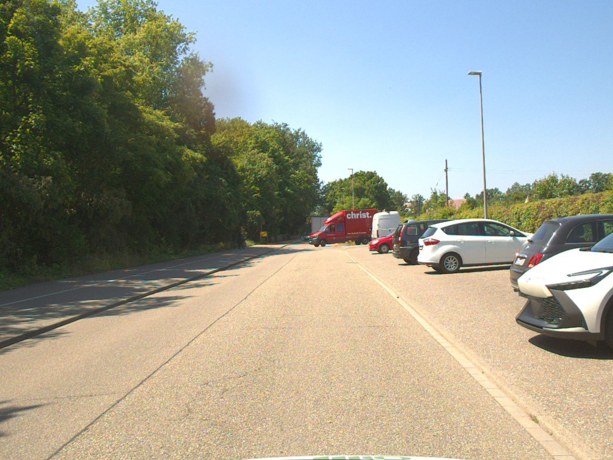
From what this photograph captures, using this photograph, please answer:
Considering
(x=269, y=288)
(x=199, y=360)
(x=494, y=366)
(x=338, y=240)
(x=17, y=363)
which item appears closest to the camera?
(x=494, y=366)

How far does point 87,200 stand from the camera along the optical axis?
28367 millimetres

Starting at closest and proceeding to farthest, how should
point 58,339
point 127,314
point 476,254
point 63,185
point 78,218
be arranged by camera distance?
point 58,339, point 127,314, point 476,254, point 63,185, point 78,218

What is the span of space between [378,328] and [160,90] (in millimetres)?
43255

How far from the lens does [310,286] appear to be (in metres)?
16.6

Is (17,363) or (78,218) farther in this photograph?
(78,218)

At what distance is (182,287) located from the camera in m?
19.2

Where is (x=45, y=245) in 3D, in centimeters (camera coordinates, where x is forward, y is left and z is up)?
(2644, 1099, -64)

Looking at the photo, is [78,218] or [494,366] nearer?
[494,366]

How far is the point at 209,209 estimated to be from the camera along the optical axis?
5233 cm

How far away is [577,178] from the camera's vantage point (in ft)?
96.3

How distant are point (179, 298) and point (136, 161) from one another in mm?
20046

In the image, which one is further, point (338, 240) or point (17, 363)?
point (338, 240)

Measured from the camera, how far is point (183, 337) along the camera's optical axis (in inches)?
363

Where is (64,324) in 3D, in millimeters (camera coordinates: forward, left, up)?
(11904, 4575, -1700)

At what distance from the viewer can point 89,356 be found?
827 cm

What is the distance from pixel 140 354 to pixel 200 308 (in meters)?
4.88

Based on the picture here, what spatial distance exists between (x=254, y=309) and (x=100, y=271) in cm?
1629

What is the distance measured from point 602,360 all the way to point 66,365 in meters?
6.25

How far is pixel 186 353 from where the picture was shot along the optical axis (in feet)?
25.4

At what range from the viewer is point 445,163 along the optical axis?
65.8 m

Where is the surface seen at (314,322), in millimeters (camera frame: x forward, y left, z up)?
(10147, -138, -1441)

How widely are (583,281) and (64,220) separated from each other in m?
22.6
